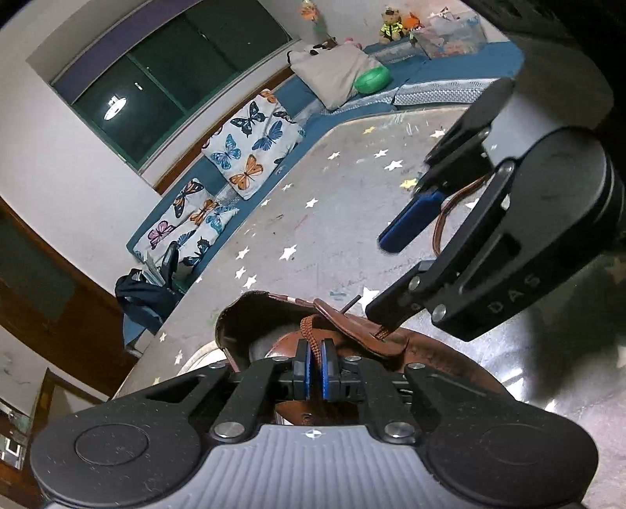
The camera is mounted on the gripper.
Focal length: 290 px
Q: Given the spot at pixel (238, 257) and the spot at pixel (276, 66), return the one farther from the camera. Tell me briefly.
A: The spot at pixel (276, 66) is further.
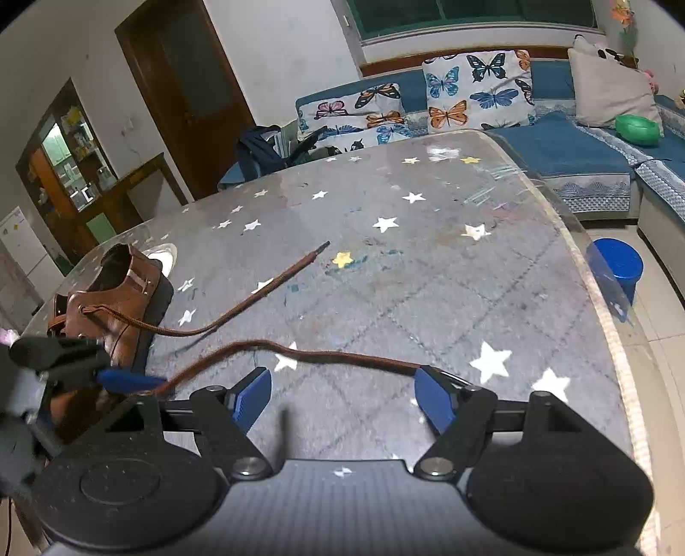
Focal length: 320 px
Q: Given the spot at pixel (237, 191) and the spot at pixel (472, 137), return the one farther from the camera. Tell me briefly.
A: The spot at pixel (237, 191) is further.
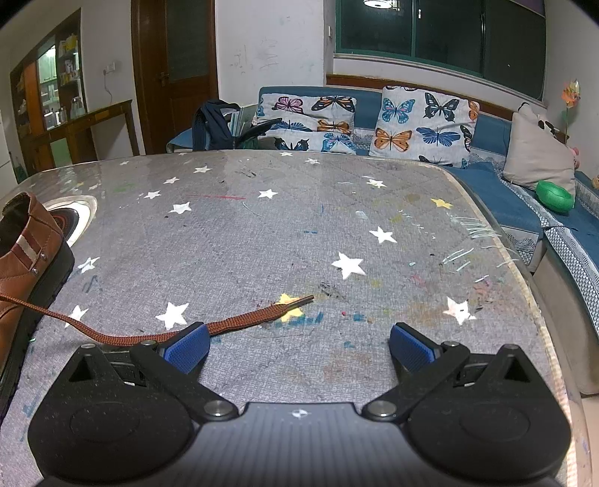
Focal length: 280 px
Q: Given the spot at pixel (407, 61) and the spot at pixel (124, 409), return the one farther from the camera. Tell me briefly.
A: The spot at pixel (407, 61) is further.
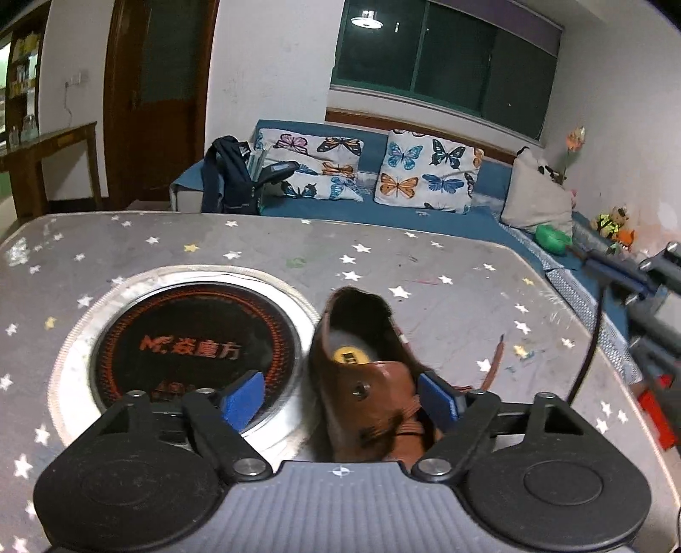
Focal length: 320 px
Q: Given the spot at pixel (98, 311) and the spot at pixel (135, 110), return the one farther from the camera. Tell me briefly.
A: The spot at pixel (135, 110) is further.
